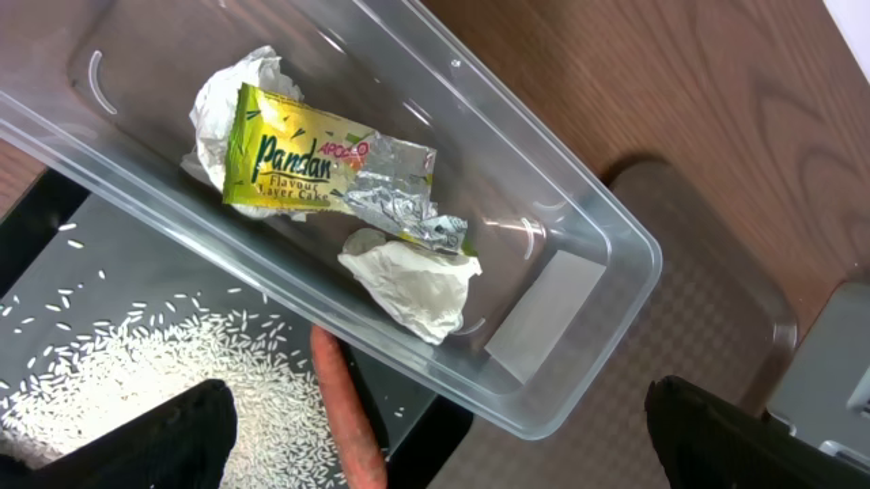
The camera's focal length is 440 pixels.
Range to the yellow-green snack wrapper at (297, 150)?
I'd say 8.8 inches.
Range to the white tissue at (412, 277)?
I'd say 10.3 inches.
is the yellow-green snack wrapper at (297, 150) on the gripper's right side
No.
Does the end effector need a leftward or rightward shift to align with the white tissue at (412, 277)?
For the white tissue at (412, 277), it's left.
In the wrist cam view, is the yellow-green snack wrapper at (297, 150) up or down from where the gripper points, and by how much?
You need 0.7 inches up.
